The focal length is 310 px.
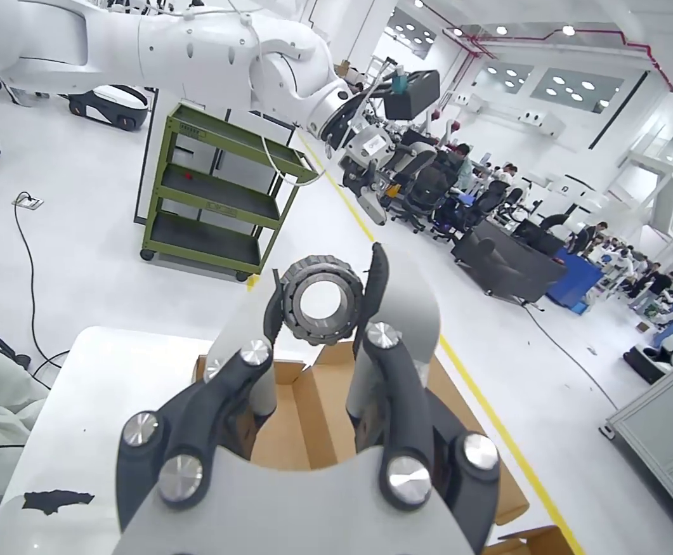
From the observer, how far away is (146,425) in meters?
0.067

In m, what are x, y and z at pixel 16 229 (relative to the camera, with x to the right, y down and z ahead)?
(-1.533, -0.229, 1.252)

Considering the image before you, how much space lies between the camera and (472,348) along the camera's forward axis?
2353 millimetres

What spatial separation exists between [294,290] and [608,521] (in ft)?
8.031

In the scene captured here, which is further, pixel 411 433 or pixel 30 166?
pixel 30 166

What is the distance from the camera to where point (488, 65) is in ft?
20.785

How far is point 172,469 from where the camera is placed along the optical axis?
5.5 centimetres

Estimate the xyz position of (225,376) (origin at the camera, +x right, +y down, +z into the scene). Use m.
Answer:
(-0.030, 0.026, 0.078)

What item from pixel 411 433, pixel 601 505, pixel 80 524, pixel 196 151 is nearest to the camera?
pixel 411 433

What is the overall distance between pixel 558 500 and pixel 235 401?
2180 millimetres

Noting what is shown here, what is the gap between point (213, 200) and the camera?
1.413 metres

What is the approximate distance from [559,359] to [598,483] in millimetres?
1298

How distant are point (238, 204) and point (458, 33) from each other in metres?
7.082

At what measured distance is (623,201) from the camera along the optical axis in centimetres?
473.6

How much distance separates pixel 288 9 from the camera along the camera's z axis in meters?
5.216

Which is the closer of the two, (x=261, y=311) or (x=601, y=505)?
(x=261, y=311)

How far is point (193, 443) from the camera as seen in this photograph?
0.061 meters

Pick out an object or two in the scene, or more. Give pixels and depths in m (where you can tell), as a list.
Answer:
- bearing (322, 300)
- green cart (218, 201): 1.424 m
